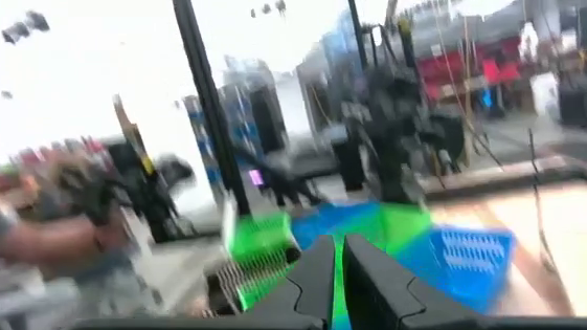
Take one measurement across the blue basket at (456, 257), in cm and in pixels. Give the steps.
Real size ≈ 11.8 cm
Edges: (426, 233), (506, 279)
Size in the image = √((506 - 426)² + (279 - 233)²) = 92 px
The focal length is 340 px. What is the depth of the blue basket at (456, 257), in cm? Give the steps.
Depth = focal length · real size / size in the image = 340 · 11.8 / 92 = 43.6 cm
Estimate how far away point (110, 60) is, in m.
2.733
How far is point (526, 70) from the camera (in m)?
3.143
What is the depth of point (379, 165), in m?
0.730
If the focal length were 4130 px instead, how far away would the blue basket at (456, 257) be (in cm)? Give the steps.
Depth = focal length · real size / size in the image = 4130 · 11.8 / 92 = 529.7 cm
